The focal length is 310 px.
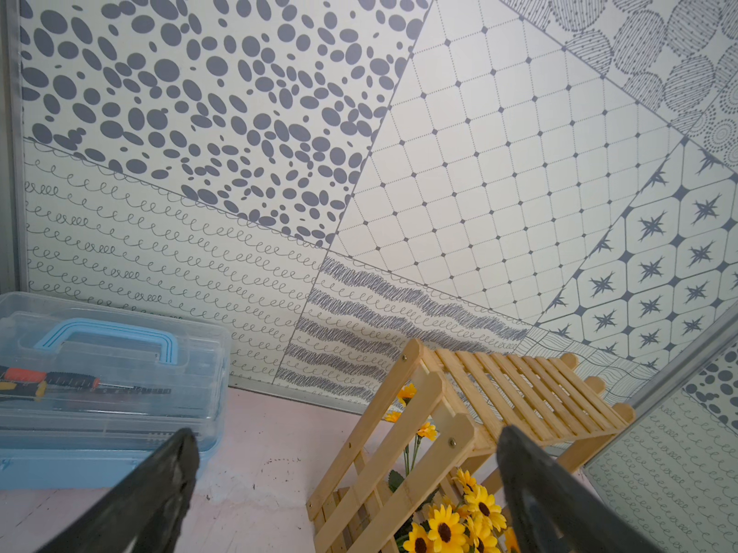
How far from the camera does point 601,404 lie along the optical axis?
404 millimetres

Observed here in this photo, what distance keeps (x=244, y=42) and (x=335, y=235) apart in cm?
23.9

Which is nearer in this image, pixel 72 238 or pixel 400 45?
pixel 400 45

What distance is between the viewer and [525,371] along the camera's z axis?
1.259ft

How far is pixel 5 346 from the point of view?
299mm

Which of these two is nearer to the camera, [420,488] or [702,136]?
[420,488]

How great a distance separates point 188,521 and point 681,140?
2.626 ft

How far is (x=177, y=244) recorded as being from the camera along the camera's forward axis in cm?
41.4

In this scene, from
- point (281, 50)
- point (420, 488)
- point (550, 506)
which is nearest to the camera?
point (550, 506)

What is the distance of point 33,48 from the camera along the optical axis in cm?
29.1

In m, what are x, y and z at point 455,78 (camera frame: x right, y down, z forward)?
(0.104, -0.227, 0.381)

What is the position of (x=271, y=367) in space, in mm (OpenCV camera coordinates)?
(-176, 152, 548)

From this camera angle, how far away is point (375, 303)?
1.703ft

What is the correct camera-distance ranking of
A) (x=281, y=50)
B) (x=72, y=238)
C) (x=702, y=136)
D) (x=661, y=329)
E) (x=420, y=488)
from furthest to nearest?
(x=661, y=329) > (x=702, y=136) > (x=72, y=238) > (x=281, y=50) > (x=420, y=488)

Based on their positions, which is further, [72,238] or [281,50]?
[72,238]

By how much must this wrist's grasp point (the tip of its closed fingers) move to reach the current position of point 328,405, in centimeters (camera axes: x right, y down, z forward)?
(-7.2, 17.8, 48.7)

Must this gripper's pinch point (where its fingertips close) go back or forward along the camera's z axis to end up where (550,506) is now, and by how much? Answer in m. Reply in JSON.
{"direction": "back", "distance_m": 0.020}

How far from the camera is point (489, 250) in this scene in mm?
508

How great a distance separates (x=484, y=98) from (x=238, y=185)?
33.2 centimetres

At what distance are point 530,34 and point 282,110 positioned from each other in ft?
1.001

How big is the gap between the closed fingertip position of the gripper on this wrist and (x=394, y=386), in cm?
22.8

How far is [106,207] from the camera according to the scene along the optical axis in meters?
0.376

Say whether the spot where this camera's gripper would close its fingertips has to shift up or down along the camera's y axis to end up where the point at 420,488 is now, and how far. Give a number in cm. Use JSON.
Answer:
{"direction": "down", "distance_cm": 11.7}

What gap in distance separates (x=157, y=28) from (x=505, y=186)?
0.463 metres

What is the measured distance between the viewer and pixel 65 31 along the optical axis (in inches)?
11.42

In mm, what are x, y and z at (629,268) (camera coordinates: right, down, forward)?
(455, -13, 578)

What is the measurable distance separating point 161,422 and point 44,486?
12.0 centimetres
